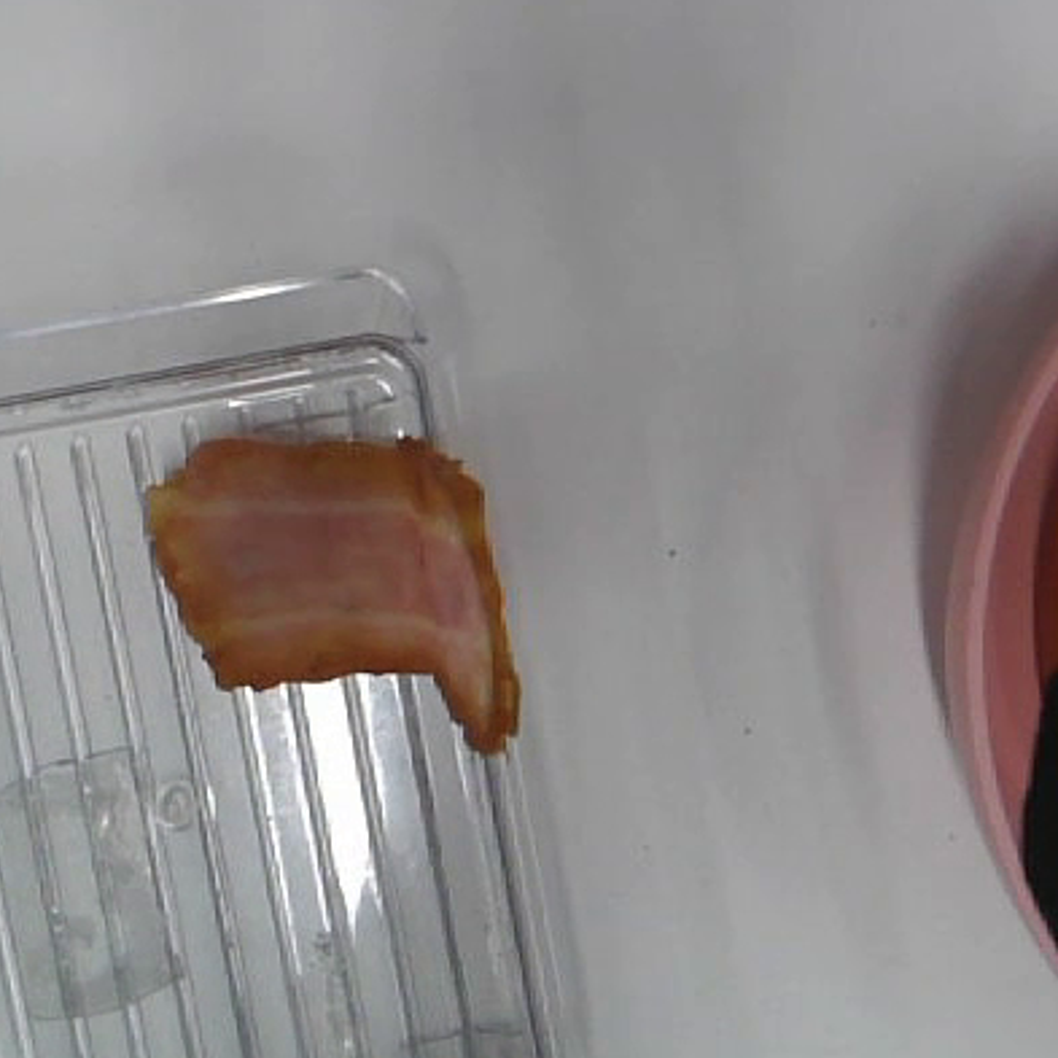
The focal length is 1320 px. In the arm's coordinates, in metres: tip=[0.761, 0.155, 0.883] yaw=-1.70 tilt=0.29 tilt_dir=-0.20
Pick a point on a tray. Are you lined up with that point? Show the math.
Tray: at (251, 903)
Spot straight below the gripper: (477, 632)
Error right in the picture: about -0.041 m
Error up in the picture: about -0.077 m
Picture right, in the arm's axes = (cos(yaw), sin(yaw)) = (cos(-1.70), sin(-1.70)) = (-0.129, -0.992)
Picture up, in the arm's axes = (-sin(yaw), cos(yaw)) = (0.992, -0.129)
Move = error right * picture right + error up * picture up = -0.041 * (-0.129, -0.992) + (-0.077) * (0.992, -0.129) = (-0.071, 0.051) m
New position = tip + move = (0.761, 0.155) + (-0.071, 0.051) = (0.690, 0.206) m
Distance to move = sqrt((-0.071)^2 + 0.051^2) = 0.087 m
Lined up (within 0.02 m)? 0.087 >= 0.02, so no
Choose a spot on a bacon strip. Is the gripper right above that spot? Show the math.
Bacon strip: at (319, 561)
Spot straight below the gripper: (477, 632)
Error right in the picture: about -0.028 m
Error up in the picture: about -0.007 m (measured in the arm's xy plane; from this camera angle, the point appears above the landing spot)
Picture right, in the arm's axes = (cos(yaw), sin(yaw)) = (cos(-1.70), sin(-1.70)) = (-0.129, -0.992)
Picture up, in the arm's axes = (-sin(yaw), cos(yaw)) = (0.992, -0.129)
Move = error right * picture right + error up * picture up = -0.028 * (-0.129, -0.992) + (-0.007) * (0.992, -0.129) = (-0.003, 0.029) m
New position = tip + move = (0.761, 0.155) + (-0.003, 0.029) = (0.758, 0.184) m
Distance to move = sqrt((-0.003)^2 + 0.029^2) = 0.029 m
Lined up (within 0.02 m)? 0.029 >= 0.02, so no
